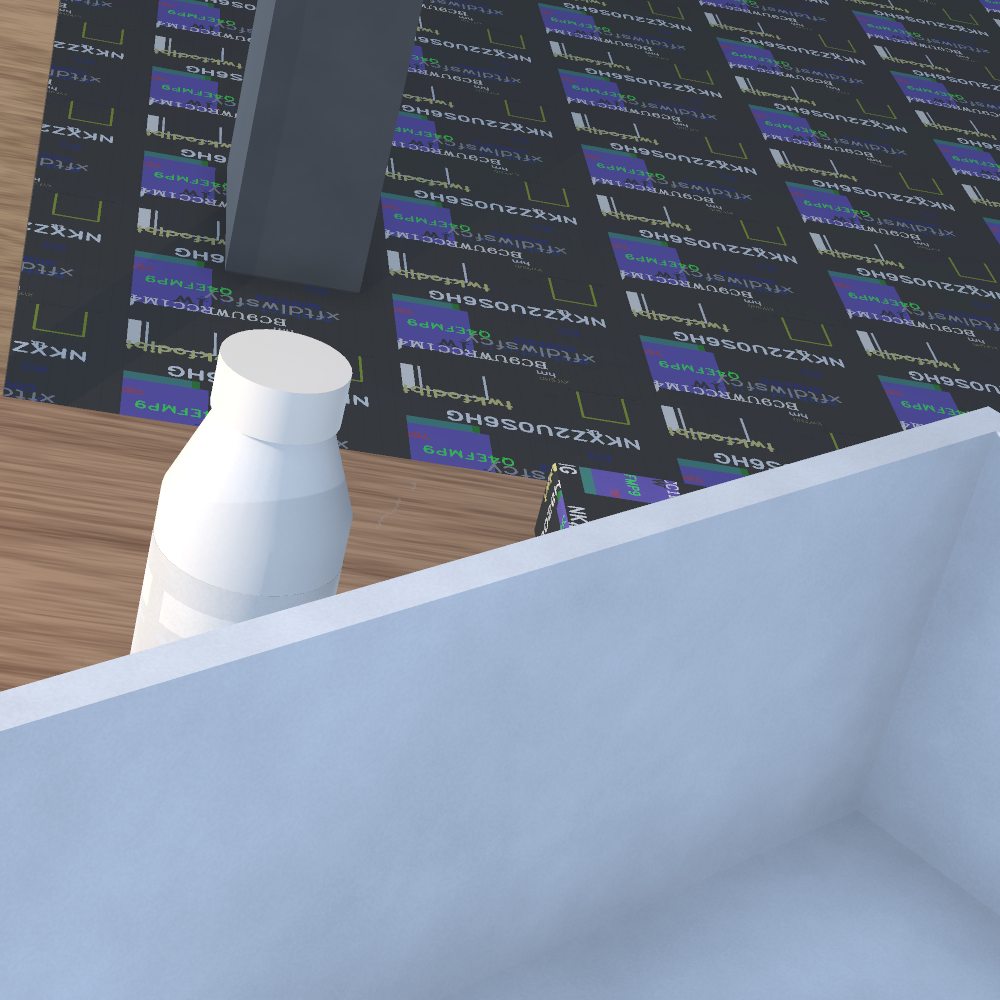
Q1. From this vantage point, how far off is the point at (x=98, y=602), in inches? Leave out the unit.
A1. 26.5

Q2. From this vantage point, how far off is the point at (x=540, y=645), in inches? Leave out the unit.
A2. 20.1

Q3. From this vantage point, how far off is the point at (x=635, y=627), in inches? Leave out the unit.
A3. 21.0

